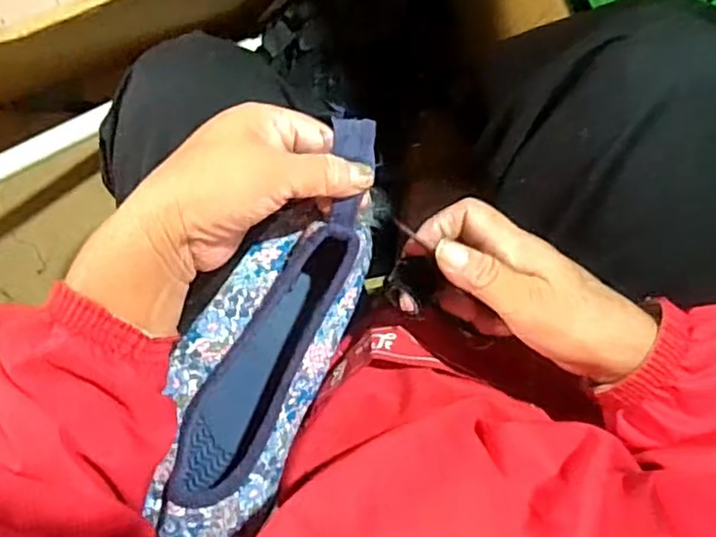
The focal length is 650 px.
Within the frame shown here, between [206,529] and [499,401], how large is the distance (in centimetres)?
18.6

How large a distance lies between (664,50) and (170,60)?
301mm

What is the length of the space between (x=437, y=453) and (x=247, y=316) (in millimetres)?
135

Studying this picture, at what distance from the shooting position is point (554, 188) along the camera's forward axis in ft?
1.447

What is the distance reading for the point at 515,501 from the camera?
34.4 centimetres

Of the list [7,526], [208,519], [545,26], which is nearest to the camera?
[7,526]

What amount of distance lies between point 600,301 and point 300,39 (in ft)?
1.762

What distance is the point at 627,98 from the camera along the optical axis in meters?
0.399

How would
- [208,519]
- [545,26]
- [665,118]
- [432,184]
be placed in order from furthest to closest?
1. [432,184]
2. [545,26]
3. [665,118]
4. [208,519]

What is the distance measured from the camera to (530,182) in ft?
1.508

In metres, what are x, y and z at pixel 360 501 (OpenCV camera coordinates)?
(0.001, 0.119, 0.330)

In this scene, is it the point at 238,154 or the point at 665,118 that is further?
the point at 665,118

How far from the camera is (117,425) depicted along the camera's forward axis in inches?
12.57

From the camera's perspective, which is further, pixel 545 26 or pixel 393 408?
pixel 545 26

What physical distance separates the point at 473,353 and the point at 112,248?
0.247m

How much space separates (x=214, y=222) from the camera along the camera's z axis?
321 millimetres

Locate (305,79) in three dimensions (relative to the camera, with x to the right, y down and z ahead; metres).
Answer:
(-0.063, -0.226, 0.785)

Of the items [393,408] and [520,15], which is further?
[520,15]

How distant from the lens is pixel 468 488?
1.165ft

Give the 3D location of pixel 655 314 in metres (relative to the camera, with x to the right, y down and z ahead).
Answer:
(0.165, 0.026, 0.367)

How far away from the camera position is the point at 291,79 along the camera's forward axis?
0.784m

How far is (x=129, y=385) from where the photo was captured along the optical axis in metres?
0.320

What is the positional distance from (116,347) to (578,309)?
0.233 metres
